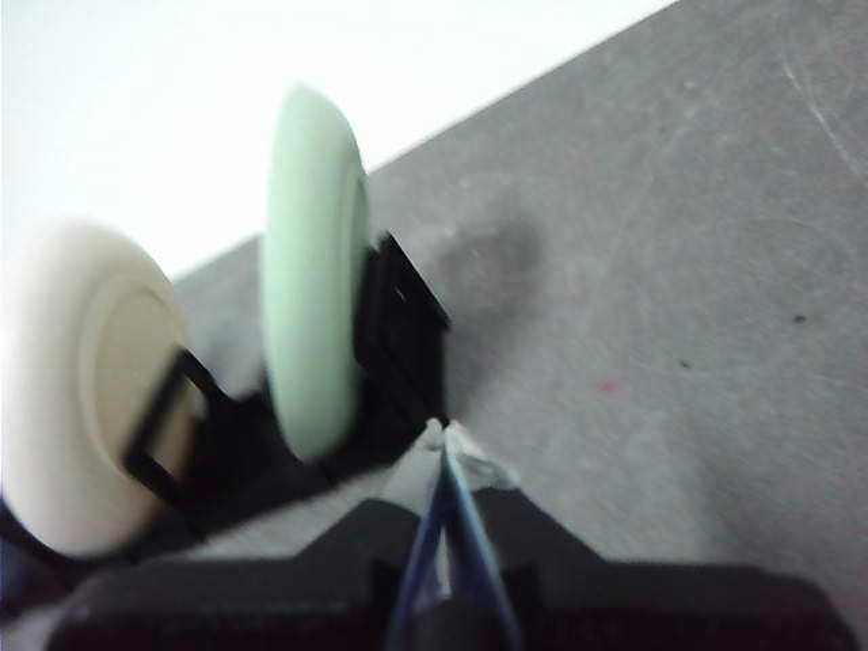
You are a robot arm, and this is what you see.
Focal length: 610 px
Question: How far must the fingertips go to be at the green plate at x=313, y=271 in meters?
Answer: 0.144m in a straight line.

